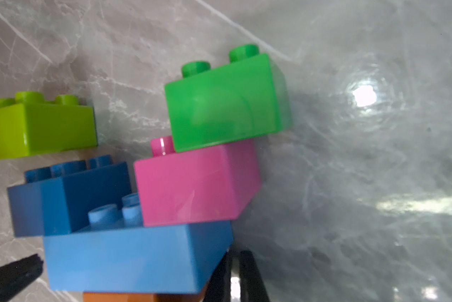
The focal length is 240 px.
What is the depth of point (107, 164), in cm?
10.9
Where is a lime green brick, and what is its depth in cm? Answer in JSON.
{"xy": [28, 126], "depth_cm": 9.5}
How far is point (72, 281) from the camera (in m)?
0.09
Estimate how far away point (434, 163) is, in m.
0.08
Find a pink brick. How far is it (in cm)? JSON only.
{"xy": [201, 185], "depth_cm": 6.8}
